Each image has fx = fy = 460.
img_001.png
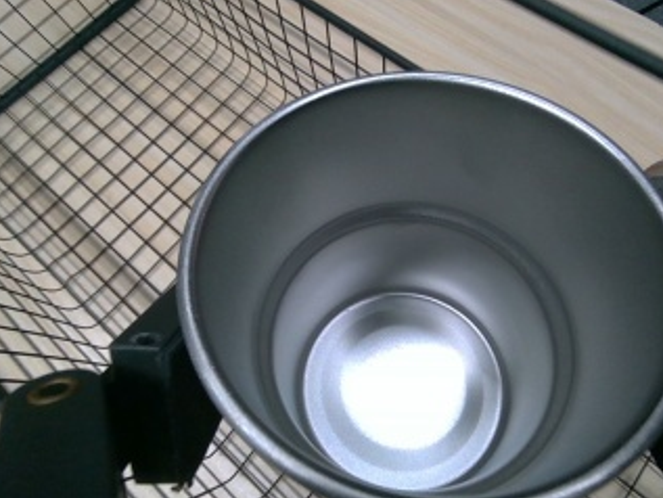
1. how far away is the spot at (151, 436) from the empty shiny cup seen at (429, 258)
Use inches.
about 2.9 inches
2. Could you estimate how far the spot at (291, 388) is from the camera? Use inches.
about 4.3 inches
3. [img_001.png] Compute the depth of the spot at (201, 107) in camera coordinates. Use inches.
about 9.5 inches
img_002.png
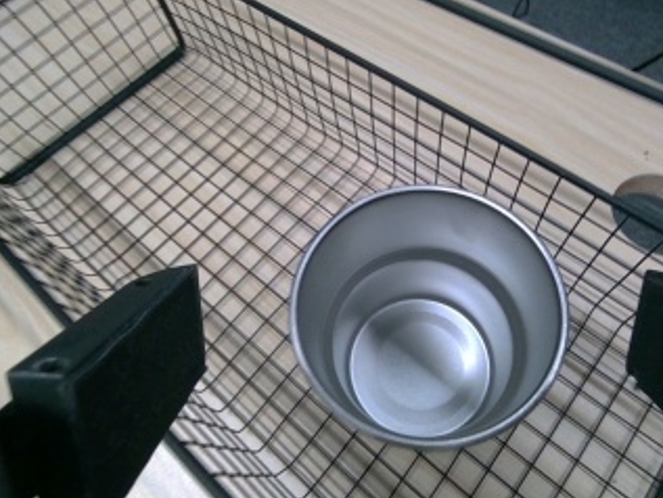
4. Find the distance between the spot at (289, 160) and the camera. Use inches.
about 10.5 inches
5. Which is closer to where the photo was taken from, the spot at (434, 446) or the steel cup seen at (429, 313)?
the spot at (434, 446)
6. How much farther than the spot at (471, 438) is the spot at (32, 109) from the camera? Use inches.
about 8.2 inches
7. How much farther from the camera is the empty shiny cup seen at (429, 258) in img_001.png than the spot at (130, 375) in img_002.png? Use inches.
1.8 inches
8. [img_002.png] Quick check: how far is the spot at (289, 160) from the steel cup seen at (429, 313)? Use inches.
about 4.8 inches
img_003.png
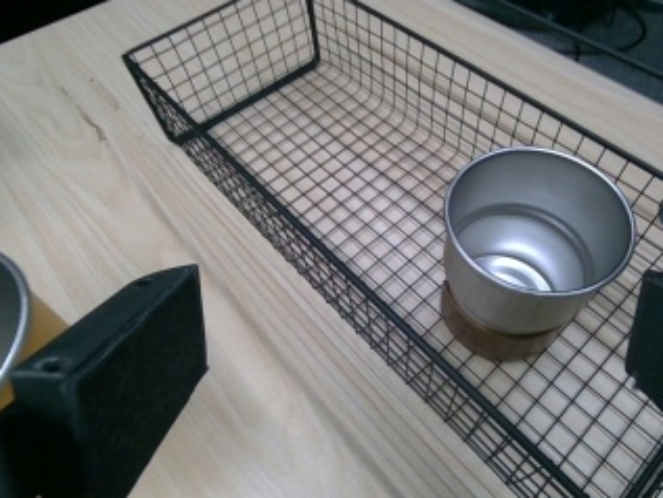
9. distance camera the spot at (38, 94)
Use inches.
about 16.2 inches
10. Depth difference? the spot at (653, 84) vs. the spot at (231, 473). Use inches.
about 41.2 inches
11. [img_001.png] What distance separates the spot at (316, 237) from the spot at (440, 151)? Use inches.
about 1.3 inches
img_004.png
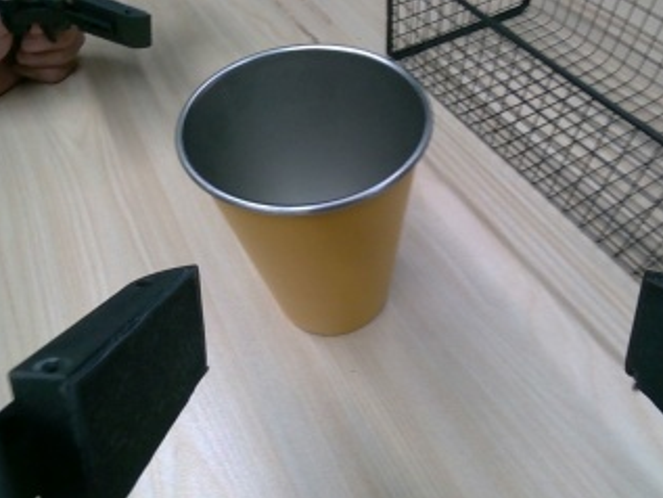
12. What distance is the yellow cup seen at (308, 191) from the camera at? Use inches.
about 8.9 inches
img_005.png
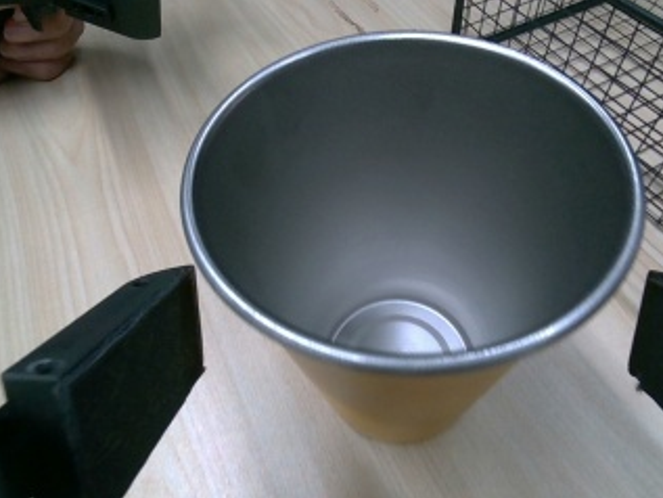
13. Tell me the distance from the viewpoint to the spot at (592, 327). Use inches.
about 7.0 inches
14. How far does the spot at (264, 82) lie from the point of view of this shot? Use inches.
about 4.1 inches
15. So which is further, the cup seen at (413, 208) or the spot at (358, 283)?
the spot at (358, 283)
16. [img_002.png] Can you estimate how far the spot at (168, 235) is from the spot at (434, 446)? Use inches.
about 7.6 inches
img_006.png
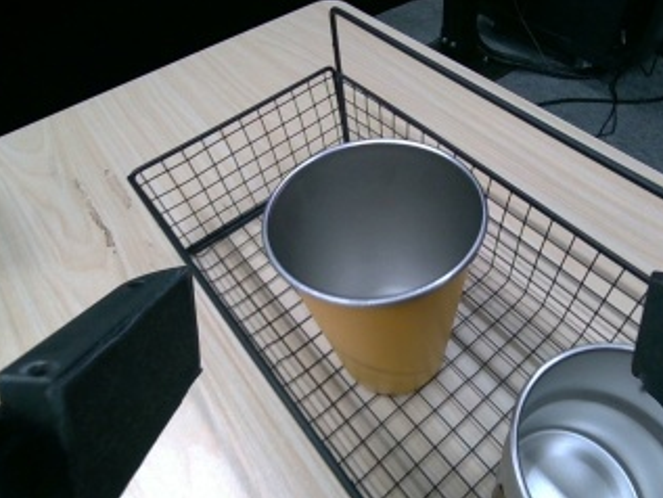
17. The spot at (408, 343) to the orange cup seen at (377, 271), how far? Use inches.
about 3.1 inches
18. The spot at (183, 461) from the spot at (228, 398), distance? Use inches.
about 1.5 inches
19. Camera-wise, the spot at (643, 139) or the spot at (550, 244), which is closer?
the spot at (550, 244)
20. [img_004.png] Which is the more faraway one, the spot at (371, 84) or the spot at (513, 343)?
the spot at (513, 343)
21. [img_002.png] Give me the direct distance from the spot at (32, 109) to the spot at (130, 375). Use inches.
about 12.6 inches
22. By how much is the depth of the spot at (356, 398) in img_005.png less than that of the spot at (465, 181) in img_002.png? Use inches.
5.9 inches
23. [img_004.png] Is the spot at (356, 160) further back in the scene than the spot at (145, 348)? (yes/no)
yes
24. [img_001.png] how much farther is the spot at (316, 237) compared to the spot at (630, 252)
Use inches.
about 1.1 inches
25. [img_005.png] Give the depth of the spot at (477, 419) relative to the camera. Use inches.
about 6.4 inches
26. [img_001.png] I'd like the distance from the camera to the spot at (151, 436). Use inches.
about 2.8 inches
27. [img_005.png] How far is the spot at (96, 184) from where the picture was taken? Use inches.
about 9.8 inches
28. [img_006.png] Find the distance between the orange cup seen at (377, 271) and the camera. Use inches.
about 9.9 inches
